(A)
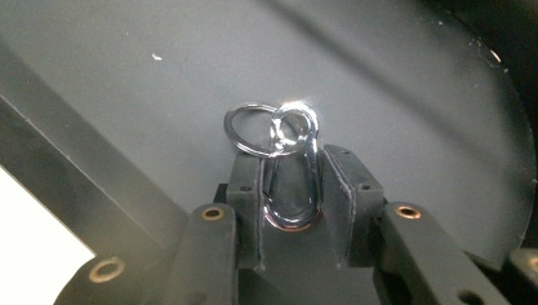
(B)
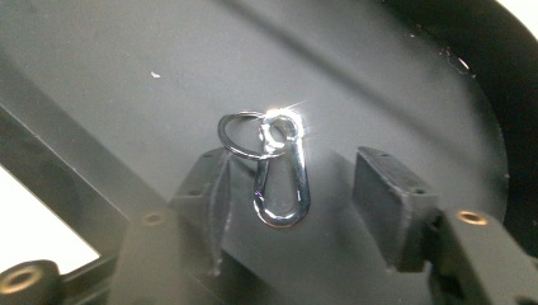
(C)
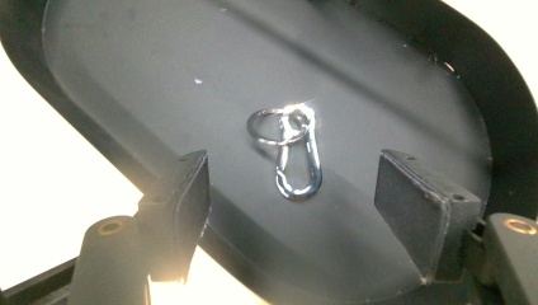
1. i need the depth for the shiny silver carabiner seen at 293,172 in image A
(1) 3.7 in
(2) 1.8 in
1
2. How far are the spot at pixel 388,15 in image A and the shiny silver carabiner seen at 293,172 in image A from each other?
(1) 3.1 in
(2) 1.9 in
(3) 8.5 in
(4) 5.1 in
1
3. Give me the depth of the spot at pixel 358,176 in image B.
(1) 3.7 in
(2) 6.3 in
1
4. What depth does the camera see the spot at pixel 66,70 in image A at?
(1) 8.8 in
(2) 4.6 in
2
